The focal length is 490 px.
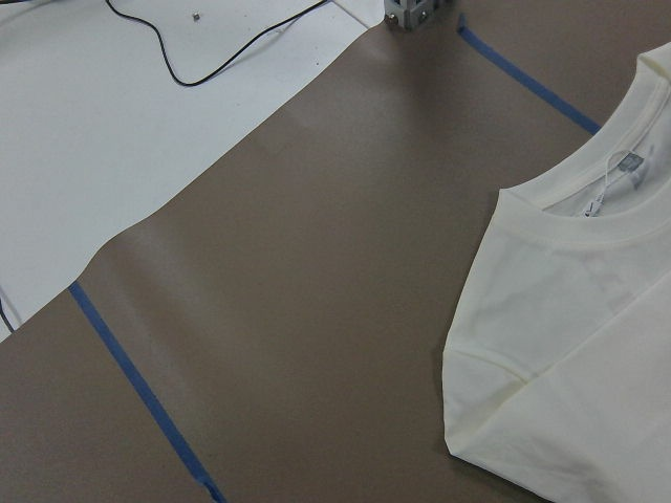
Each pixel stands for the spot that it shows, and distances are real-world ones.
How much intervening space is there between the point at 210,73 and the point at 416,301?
412 millimetres

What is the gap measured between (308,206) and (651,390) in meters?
0.275

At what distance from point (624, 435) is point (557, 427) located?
4.1 cm

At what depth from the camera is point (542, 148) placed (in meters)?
0.385

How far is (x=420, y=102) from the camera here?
1.365 feet

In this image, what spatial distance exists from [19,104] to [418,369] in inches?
24.48

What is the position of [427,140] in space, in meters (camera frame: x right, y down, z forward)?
(0.075, -0.094, 0.404)

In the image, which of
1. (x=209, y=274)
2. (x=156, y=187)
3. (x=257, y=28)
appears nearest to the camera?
(x=209, y=274)

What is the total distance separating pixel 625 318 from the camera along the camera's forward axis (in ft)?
1.092

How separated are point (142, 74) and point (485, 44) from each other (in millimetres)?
427

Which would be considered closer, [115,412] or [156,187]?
[115,412]

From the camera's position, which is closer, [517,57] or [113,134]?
[517,57]

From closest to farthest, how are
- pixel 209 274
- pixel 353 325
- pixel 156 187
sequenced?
pixel 353 325 < pixel 209 274 < pixel 156 187

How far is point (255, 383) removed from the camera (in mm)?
363

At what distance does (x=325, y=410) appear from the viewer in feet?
1.143

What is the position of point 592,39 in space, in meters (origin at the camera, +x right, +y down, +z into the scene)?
(0.216, -0.181, 0.409)

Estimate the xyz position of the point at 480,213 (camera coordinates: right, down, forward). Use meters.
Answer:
(0.112, -0.032, 0.377)

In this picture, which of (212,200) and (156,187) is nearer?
(212,200)

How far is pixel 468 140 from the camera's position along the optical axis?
1.305ft

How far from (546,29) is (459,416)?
331 mm

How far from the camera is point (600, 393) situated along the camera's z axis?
1.051ft

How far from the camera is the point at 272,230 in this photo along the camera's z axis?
401 mm

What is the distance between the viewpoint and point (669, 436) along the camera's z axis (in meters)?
0.306
